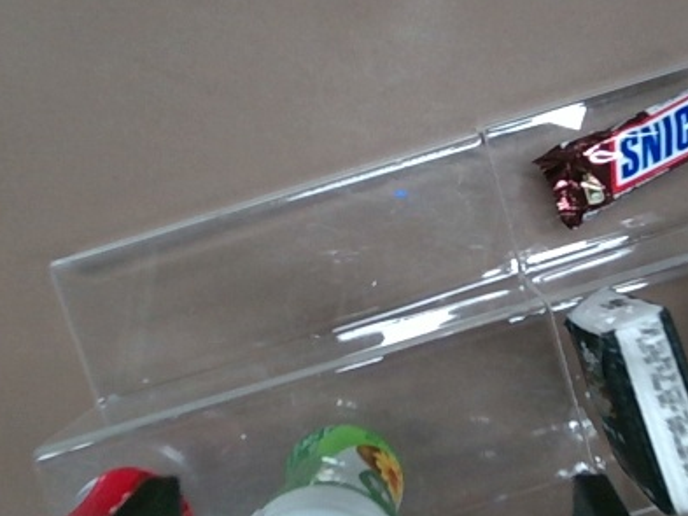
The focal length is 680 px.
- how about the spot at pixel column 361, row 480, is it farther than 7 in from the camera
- yes
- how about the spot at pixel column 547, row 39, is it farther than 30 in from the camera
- no
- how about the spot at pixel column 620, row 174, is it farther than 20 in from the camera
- no
